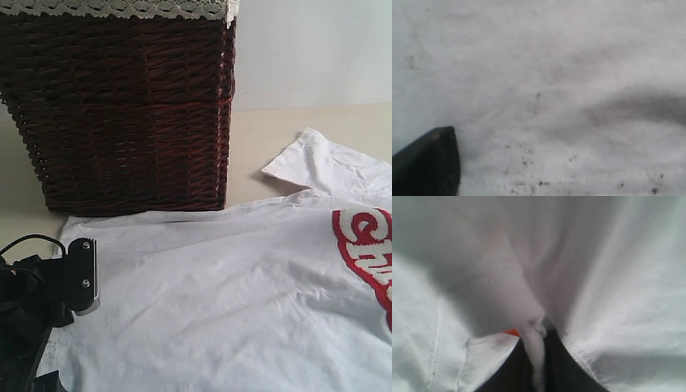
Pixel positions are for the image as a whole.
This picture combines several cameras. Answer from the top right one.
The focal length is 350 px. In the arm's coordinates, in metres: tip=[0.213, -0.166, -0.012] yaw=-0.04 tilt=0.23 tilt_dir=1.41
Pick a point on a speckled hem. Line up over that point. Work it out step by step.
Speckled hem: pixel (581, 178)
Going straight down, the gripper lands at: (584, 145)
Offset right in the image: about -0.002 m
Offset up in the image: about -0.012 m
Image right, in the arm's axes = (cos(yaw), sin(yaw)) = (cos(-0.04), sin(-0.04)) = (0.999, -0.040)
Image up, in the arm's axes = (-sin(yaw), cos(yaw)) = (0.040, 0.999)
Move = offset right * image right + offset up * image up = -0.002 * (0.999, -0.040) + (-0.012) * (0.040, 0.999) = (-0.002, -0.012) m
New position = tip + move = (0.213, -0.166) + (-0.002, -0.012) = (0.211, -0.178) m
Length of the move = sqrt((-0.002)^2 + (-0.012)^2) = 0.012 m
Lined up before moving (within 0.02 m)? 0.012 < 0.02, so yes
